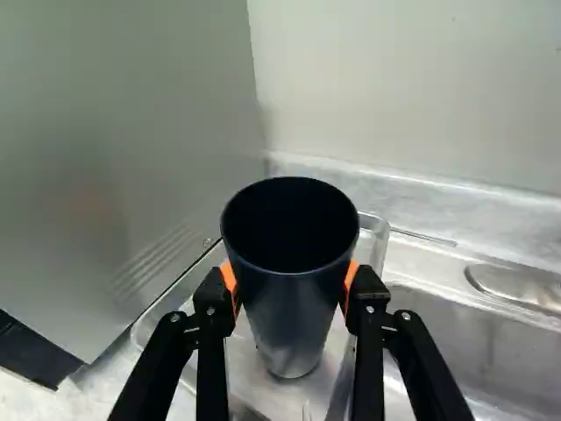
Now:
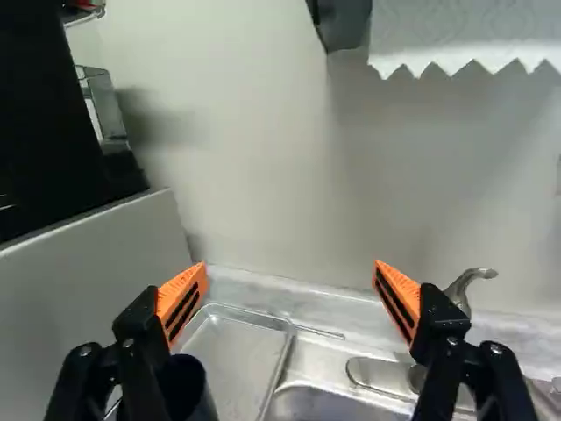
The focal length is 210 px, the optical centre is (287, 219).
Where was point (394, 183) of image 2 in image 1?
out of view
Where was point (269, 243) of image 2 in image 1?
[370, 111]
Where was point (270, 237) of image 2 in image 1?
[375, 99]
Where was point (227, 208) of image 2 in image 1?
[317, 52]
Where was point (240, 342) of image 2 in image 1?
hidden
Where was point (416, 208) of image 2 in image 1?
out of view
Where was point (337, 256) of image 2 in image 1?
[480, 127]
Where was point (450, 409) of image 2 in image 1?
on the gripper
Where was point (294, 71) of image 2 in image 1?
out of view
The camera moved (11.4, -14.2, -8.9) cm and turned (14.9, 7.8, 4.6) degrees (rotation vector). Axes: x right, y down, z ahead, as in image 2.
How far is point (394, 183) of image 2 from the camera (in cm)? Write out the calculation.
Same point in image 1: out of view, so can't triangulate
Depth by eye ≈ 34.7 cm
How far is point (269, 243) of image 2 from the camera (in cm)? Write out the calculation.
Same point in image 1: (370, 111)
Lens distortion: small
Without the rotation = (370, 111) rotated by (-14.9, -7.8, -4.6) degrees = (327, 172)
Shift in y = 172 − 243 = -71 px
Pixels from centre = 172 − 219 = -47 px
Depth = (focal length × move down − pixels from centre × move ahead) / shift = (210 × (-14.2) − (-47) × (-8.9)) / (-71) = (-2982 − 418.3) / (-71) = -3400.3 / (-71) = 47.9 cm
